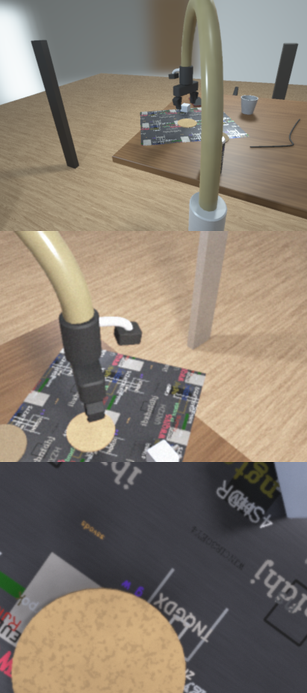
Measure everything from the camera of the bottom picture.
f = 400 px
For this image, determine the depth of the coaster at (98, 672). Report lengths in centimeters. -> Roughly 20.9 cm.
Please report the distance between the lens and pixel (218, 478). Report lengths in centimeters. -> Roughly 21.0 cm.
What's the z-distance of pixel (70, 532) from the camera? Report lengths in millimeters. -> Roughly 201 mm.
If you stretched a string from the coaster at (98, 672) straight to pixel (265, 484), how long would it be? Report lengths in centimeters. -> Roughly 12.9 cm.
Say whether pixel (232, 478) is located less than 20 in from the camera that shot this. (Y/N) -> Y.
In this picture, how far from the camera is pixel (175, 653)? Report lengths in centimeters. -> Roughly 21.4 cm.
